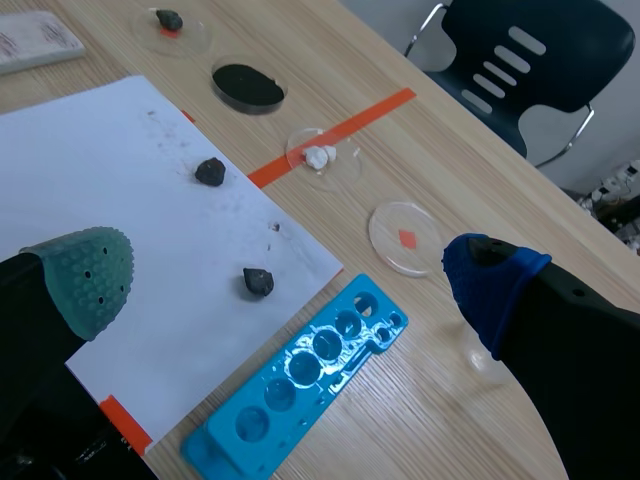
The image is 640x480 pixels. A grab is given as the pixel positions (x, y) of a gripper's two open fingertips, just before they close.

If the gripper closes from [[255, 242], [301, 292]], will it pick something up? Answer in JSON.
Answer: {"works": false, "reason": "misses"}

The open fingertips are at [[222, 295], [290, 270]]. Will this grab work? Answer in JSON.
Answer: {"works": true}

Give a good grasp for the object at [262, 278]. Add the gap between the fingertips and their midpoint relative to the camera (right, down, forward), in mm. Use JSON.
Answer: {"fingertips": [[258, 263], [260, 310]], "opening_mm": 44, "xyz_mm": [-57, 42, 334]}

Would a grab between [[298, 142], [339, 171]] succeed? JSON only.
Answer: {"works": true}

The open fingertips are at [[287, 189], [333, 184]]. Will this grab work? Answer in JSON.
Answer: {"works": false, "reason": "misses"}

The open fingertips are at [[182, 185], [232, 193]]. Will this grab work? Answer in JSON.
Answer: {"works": false, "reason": "misses"}

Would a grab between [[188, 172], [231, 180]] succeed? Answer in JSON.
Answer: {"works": true}

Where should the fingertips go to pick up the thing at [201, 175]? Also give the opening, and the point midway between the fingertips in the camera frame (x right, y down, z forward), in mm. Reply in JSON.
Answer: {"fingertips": [[185, 169], [234, 179]], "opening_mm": 46, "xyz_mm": [-111, -61, 375]}

